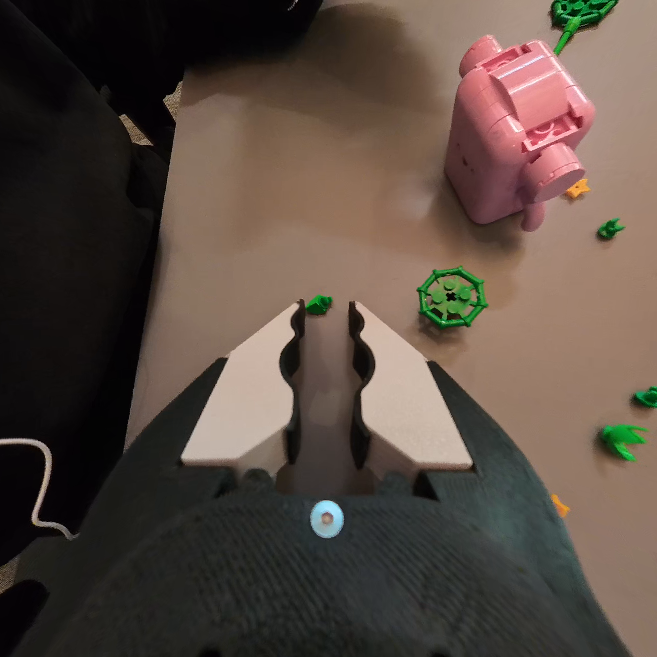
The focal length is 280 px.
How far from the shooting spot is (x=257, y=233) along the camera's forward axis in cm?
18.5

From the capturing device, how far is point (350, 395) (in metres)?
0.147

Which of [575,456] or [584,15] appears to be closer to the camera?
[575,456]

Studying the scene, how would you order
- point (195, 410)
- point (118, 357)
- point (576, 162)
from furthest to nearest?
point (118, 357) → point (576, 162) → point (195, 410)

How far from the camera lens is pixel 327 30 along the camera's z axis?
0.203 meters

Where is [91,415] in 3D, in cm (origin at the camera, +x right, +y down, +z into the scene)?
(-14.2, 5.2, 16.5)

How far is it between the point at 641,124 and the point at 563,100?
0.079 meters

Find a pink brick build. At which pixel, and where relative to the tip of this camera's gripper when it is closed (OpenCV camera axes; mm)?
[515,131], offset (68, -57, -53)

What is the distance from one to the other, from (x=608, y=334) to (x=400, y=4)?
0.809 ft

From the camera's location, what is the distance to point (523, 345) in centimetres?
12.9

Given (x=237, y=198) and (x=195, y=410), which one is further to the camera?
(x=237, y=198)

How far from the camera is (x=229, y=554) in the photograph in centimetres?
4.5

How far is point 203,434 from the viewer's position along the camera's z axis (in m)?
0.069

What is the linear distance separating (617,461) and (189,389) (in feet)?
0.540

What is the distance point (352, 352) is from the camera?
0.151 metres

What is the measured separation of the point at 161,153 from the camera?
1.010 ft

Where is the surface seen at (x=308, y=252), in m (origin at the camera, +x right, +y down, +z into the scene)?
(-0.012, -0.047, 0.172)

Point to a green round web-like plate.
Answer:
(451, 297)
